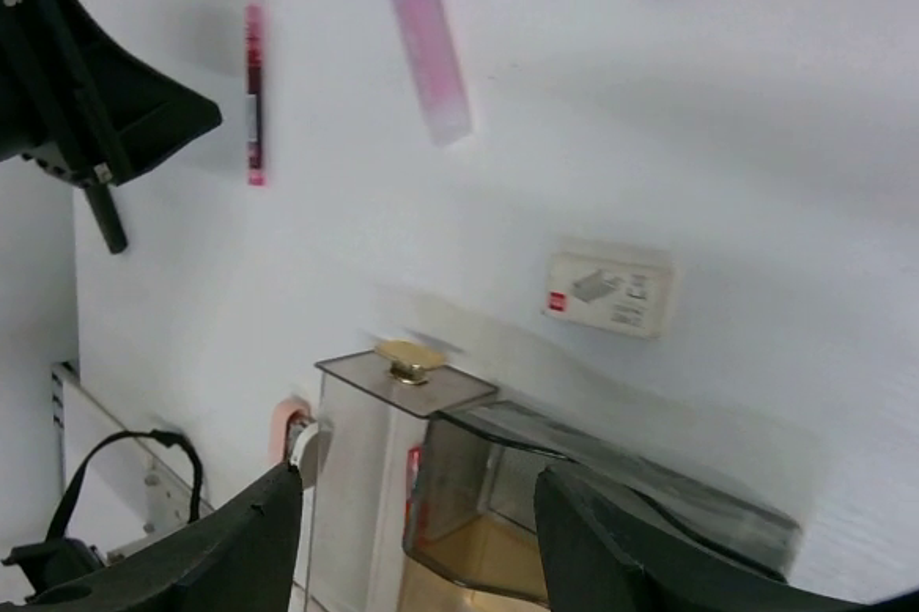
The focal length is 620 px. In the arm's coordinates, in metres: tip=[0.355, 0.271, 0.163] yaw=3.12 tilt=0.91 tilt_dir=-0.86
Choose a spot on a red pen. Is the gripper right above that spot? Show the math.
Red pen: pixel (252, 46)
Where the gripper would land: (672, 364)
Gap right in the picture ≈ -0.286 m
Gap up in the picture ≈ 0.180 m
Picture right, in the arm's axes = (cos(yaw), sin(yaw)) = (cos(3.12), sin(3.12)) = (-1.000, 0.022)
Picture up, in the arm's axes = (-sin(yaw), cos(yaw)) = (-0.022, -1.000)
Move = gap right · picture right + gap up · picture up = -0.286 · (-1.000, 0.022) + 0.180 · (-0.022, -1.000) = (0.282, -0.186) m
Goal = tip + move = (0.355, 0.271) + (0.282, -0.186) = (0.637, 0.085) m
Length of the move = √(0.282² + (-0.186)²) = 0.338 m
Lined up (within 0.02 m)? 0.338 ≥ 0.02, so no
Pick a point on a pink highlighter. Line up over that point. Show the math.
Pink highlighter: pixel (424, 22)
Where the gripper would land: (672, 364)
Gap right in the picture ≈ -0.136 m
Gap up in the picture ≈ 0.164 m
Picture right, in the arm's axes = (cos(yaw), sin(yaw)) = (cos(3.12), sin(3.12)) = (-1.000, 0.022)
Picture up, in the arm's axes = (-sin(yaw), cos(yaw)) = (-0.022, -1.000)
Move = gap right · picture right + gap up · picture up = -0.136 · (-1.000, 0.022) + 0.164 · (-0.022, -1.000) = (0.132, -0.167) m
Goal = tip + move = (0.355, 0.271) + (0.132, -0.167) = (0.487, 0.104) m
Length of the move = √(0.132² + (-0.167)²) = 0.213 m
Lined up already (within 0.02 m)? 0.213 ≥ 0.02, so no
